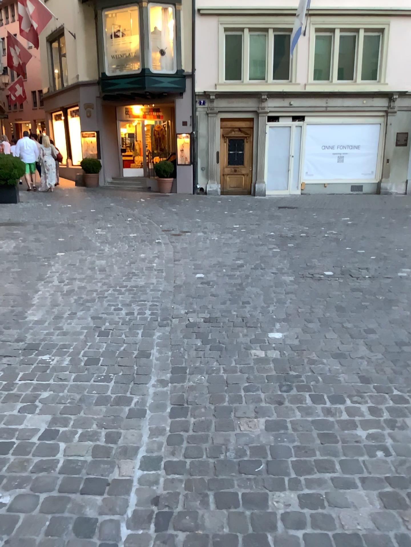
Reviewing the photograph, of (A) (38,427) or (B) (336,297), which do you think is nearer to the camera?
(A) (38,427)

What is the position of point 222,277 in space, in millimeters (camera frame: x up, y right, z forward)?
(-106, 186, 4688)

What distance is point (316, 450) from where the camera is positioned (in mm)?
1970

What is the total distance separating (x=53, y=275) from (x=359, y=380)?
325 centimetres

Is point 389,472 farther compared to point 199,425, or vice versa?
point 199,425

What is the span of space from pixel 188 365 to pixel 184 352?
191 mm

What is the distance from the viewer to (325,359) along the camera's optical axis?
284cm

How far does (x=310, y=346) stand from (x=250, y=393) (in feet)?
2.46

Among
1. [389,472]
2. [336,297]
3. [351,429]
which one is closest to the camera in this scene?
[389,472]

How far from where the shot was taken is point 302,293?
4191mm

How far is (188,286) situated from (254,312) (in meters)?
0.92

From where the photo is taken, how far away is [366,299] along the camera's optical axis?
3.99 meters

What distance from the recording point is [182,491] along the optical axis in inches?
69.2

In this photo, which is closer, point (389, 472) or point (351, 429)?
point (389, 472)

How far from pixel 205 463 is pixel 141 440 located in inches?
13.4

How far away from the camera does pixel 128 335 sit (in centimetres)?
326

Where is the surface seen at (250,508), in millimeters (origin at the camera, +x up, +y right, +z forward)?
(-885, 168, 1666)

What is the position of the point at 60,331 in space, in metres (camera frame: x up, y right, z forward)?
(-0.46, -1.05, 3.30)

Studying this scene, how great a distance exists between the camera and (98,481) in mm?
1818

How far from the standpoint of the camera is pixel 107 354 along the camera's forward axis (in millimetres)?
2947

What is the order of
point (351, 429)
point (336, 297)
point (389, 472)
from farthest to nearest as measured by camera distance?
point (336, 297), point (351, 429), point (389, 472)

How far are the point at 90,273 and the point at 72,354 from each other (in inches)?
76.0

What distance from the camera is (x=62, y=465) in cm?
190
